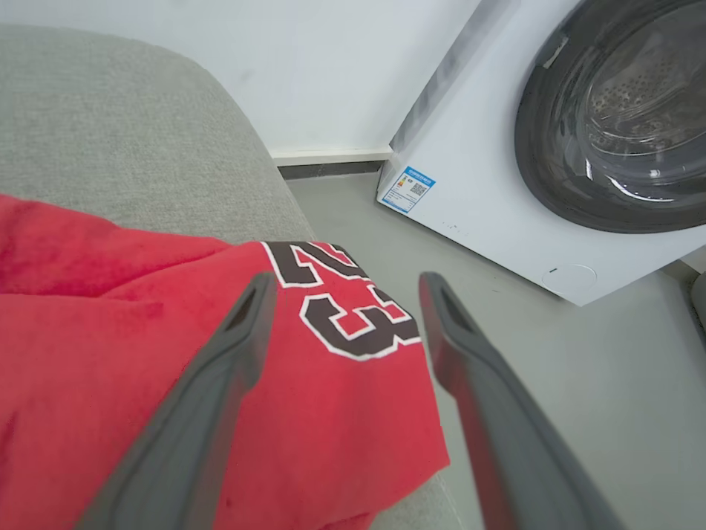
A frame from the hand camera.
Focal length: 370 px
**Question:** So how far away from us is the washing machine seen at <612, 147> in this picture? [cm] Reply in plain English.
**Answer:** From where the picture was taken, the washing machine seen at <612, 147> is about 58.2 cm away.

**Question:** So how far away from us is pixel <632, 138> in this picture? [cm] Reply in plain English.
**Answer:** From where the picture was taken, pixel <632, 138> is about 57.5 cm away.

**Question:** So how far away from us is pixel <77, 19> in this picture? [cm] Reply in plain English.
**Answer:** From where the picture was taken, pixel <77, 19> is about 35.5 cm away.

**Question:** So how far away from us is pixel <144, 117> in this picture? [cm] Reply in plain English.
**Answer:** From where the picture was taken, pixel <144, 117> is about 24.6 cm away.

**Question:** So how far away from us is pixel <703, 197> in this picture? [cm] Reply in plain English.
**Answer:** From where the picture was taken, pixel <703, 197> is about 57.6 cm away.

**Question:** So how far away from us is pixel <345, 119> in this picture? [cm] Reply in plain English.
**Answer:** From where the picture was taken, pixel <345, 119> is about 65.5 cm away.

